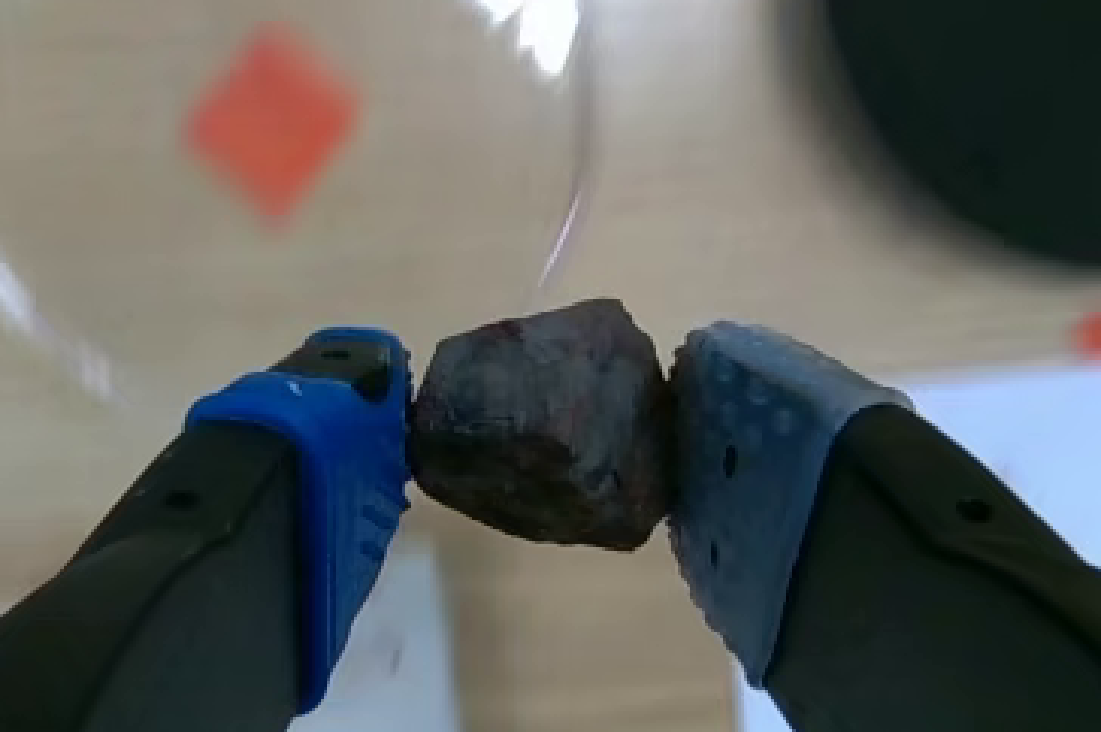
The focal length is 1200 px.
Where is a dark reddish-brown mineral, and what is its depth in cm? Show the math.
Position in the image: (545, 406)
Endpoints: (412, 424), (669, 424)
Size in pixels = 669 - 412 = 257 px
True size ≈ 2.7 cm
Depth = focal length × true size / size in pixels = 1200 × 2.7 / 257 = 12.6 cm
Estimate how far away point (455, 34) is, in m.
0.162
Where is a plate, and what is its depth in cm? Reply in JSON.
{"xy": [137, 89], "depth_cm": 15.9}
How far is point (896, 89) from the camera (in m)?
0.165
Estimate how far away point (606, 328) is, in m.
0.123
